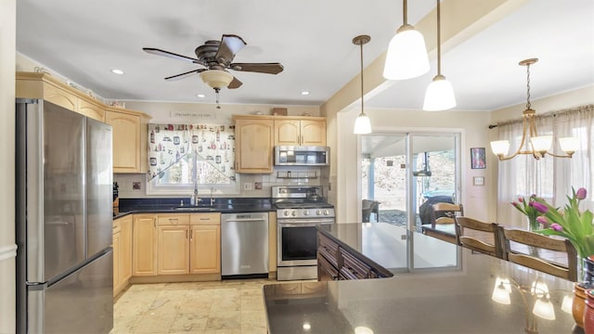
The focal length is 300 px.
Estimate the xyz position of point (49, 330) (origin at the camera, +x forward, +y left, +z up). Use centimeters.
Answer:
(160, 134, -89)

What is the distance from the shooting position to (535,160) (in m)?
3.93

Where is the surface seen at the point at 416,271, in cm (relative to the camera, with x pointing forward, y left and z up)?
(133, -54, -47)

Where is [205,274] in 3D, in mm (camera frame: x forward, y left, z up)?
(3670, 1136, -1332)

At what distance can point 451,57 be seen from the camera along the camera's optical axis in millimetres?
2645

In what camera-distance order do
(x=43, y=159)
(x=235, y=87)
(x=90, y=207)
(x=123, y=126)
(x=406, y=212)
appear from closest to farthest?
1. (x=43, y=159)
2. (x=90, y=207)
3. (x=235, y=87)
4. (x=123, y=126)
5. (x=406, y=212)

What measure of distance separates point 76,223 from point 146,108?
2.72 metres

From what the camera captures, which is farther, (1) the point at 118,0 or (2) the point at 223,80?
(2) the point at 223,80

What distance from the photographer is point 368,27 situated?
2.12 meters

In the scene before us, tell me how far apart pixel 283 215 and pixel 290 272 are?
729 millimetres

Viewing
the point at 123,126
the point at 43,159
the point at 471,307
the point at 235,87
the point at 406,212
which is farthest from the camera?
the point at 406,212

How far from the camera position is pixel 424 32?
2.01 metres

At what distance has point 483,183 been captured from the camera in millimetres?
4703

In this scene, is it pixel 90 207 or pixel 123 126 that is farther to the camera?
pixel 123 126

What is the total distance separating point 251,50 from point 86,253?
6.31ft

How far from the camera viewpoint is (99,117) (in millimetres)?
3340

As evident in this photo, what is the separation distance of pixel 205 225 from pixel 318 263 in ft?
5.64

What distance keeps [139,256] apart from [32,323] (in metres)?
2.08

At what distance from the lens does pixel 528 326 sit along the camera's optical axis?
840 millimetres

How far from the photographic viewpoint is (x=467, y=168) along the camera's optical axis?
15.4 feet

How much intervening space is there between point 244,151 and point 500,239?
9.91 feet

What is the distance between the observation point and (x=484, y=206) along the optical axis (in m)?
4.70

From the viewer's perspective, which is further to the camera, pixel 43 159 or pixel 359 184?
pixel 359 184
